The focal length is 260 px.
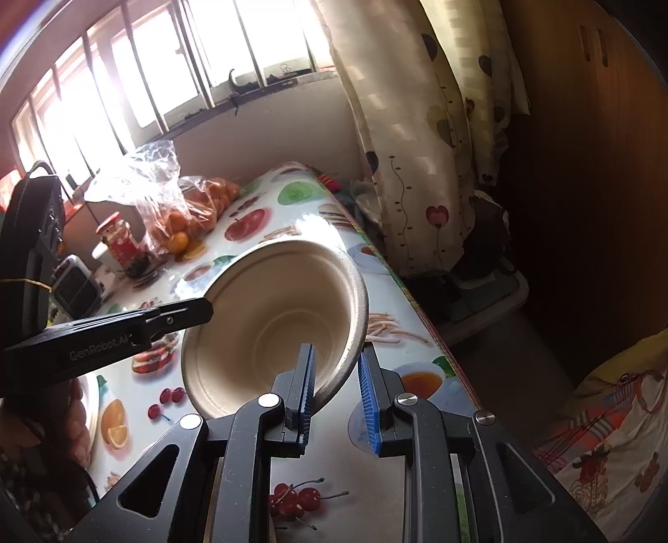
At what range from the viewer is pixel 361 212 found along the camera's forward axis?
611mm

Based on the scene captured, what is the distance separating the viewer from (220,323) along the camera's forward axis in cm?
17.8

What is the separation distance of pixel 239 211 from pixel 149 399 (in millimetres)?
378

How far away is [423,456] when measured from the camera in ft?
0.173

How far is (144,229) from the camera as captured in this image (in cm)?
48.2

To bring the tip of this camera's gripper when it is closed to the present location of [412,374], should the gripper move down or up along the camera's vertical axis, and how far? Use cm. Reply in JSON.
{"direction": "down", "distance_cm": 3.2}

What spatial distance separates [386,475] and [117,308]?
51.8 cm

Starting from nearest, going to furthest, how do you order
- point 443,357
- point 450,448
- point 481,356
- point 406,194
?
1. point 450,448
2. point 443,357
3. point 406,194
4. point 481,356

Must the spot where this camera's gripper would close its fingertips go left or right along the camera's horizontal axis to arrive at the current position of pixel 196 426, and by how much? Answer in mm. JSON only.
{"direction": "left", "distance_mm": 44}

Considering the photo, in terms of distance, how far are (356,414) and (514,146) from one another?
830 millimetres

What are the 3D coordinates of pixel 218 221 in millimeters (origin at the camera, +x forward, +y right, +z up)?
(475, -234, 126)

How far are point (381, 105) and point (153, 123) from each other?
63.8cm

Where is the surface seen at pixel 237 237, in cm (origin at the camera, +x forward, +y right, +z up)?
(40.1, -15.9, 7.6)

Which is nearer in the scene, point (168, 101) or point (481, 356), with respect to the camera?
point (168, 101)

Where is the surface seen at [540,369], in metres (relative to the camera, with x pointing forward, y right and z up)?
(0.679, 0.767, -0.317)

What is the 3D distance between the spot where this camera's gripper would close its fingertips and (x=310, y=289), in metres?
0.063

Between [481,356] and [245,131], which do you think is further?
[481,356]

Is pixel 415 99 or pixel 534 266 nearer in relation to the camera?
pixel 415 99

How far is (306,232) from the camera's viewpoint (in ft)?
1.115

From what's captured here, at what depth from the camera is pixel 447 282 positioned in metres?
0.616

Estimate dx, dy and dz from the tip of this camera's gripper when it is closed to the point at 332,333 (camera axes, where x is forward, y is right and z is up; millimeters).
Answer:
(43, -2, 2)

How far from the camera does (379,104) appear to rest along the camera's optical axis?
1.137 feet

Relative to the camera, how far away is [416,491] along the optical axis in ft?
0.141

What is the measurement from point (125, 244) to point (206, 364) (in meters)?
0.417

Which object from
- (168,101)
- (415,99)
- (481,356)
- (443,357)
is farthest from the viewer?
(481,356)

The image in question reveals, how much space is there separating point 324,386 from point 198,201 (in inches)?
18.45

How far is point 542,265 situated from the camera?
24.81 inches
